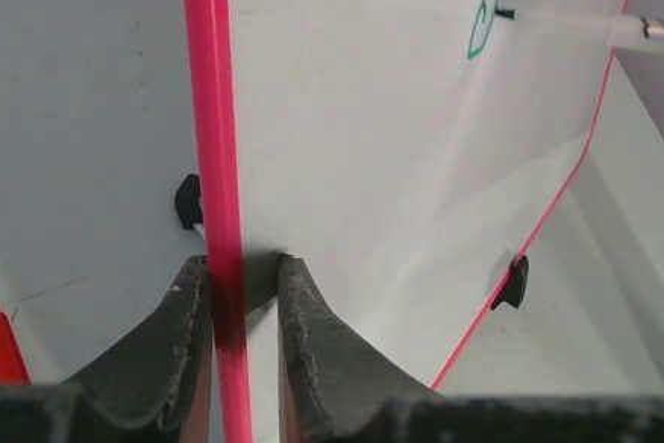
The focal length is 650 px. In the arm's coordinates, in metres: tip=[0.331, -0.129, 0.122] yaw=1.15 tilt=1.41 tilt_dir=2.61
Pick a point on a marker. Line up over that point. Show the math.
Marker: at (642, 35)
Spot straight below the gripper: (63, 379)
Offset right in the picture ≈ 0.108 m
Offset up in the picture ≈ 0.084 m
Picture right, in the arm's axes = (cos(yaw), sin(yaw)) = (cos(1.15), sin(1.15)) = (0.408, 0.913)
Picture up, in the arm's axes = (-sin(yaw), cos(yaw)) = (-0.913, 0.408)
Move = offset right * picture right + offset up * picture up = 0.108 * (0.408, 0.913) + 0.084 * (-0.913, 0.408) = (-0.033, 0.133) m
New position = tip + move = (0.331, -0.129) + (-0.033, 0.133) = (0.298, 0.004) m
Distance to move = sqrt((-0.033)^2 + 0.133^2) = 0.137 m
Lined up before the move (within 0.02 m)? 0.137 >= 0.02, so no
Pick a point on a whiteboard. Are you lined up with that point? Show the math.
Whiteboard: at (414, 111)
Spot straight below the gripper: (63, 379)
Offset right in the picture ≈ 0.041 m
Offset up in the picture ≈ 0.051 m
Picture right, in the arm's axes = (cos(yaw), sin(yaw)) = (cos(1.15), sin(1.15)) = (0.408, 0.913)
Picture up, in the arm's axes = (-sin(yaw), cos(yaw)) = (-0.913, 0.408)
Move = offset right * picture right + offset up * picture up = 0.041 * (0.408, 0.913) + 0.051 * (-0.913, 0.408) = (-0.030, 0.058) m
New position = tip + move = (0.331, -0.129) + (-0.030, 0.058) = (0.301, -0.071) m
Distance to move = sqrt((-0.030)^2 + 0.058^2) = 0.065 m
Lined up (within 0.02 m)? 0.065 >= 0.02, so no
